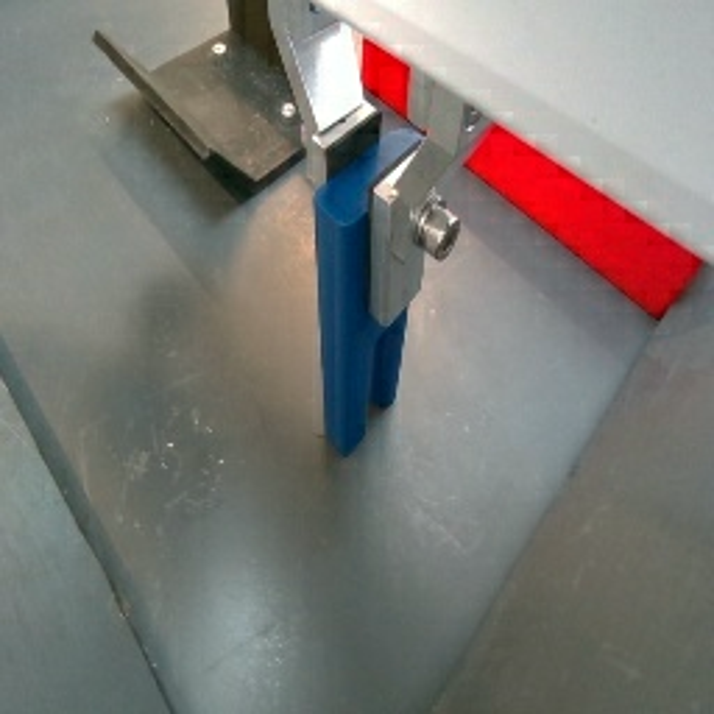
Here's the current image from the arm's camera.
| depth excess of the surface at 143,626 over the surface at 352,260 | 3 cm. |
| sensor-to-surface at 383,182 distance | 12 cm. |
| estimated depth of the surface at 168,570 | 17 cm. |
